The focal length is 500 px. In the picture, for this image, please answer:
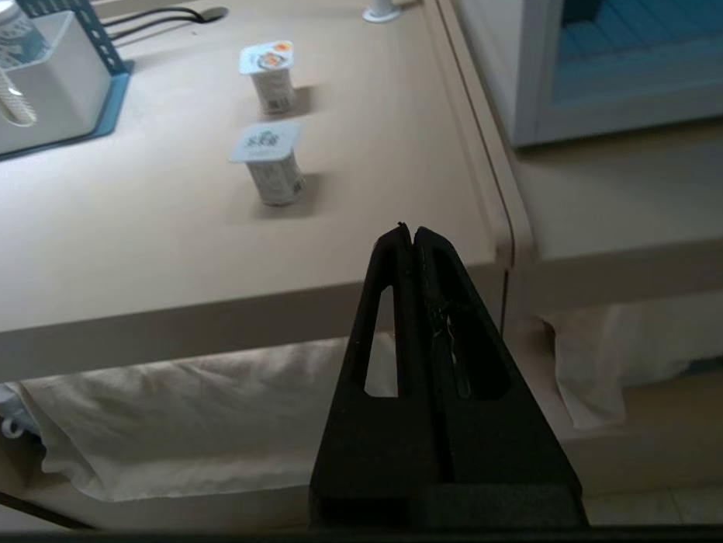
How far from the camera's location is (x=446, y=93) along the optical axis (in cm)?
58.0

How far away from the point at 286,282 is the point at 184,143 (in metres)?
0.273

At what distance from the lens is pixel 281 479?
84.5 cm

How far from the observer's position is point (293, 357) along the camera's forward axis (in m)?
0.761

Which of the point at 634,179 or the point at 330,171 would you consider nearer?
the point at 634,179

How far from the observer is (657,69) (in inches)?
18.12

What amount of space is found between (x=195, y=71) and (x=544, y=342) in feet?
2.361

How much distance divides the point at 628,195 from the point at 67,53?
65.9cm

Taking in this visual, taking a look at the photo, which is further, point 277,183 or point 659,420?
point 659,420

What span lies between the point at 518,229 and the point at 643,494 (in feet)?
2.943

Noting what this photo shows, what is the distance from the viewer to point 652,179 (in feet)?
1.466

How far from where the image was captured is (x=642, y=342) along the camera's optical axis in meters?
0.730

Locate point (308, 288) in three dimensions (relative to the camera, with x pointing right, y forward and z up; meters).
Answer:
(-0.046, 0.436, -0.015)

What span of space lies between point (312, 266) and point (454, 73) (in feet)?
0.912

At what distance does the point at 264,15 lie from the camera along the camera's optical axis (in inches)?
31.43

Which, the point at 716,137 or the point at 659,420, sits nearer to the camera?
the point at 716,137

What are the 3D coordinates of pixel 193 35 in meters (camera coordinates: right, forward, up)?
(-0.265, 0.796, 0.372)

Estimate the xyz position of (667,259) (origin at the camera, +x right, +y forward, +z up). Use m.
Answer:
(0.259, 0.419, 0.010)

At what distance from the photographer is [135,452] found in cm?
87.9

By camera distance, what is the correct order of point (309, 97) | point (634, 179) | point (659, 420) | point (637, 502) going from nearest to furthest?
point (634, 179) < point (309, 97) < point (659, 420) < point (637, 502)

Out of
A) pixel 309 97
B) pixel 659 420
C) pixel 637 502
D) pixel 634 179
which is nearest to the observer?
pixel 634 179

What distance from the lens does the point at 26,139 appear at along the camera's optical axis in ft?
2.115

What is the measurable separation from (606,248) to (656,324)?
0.376 metres
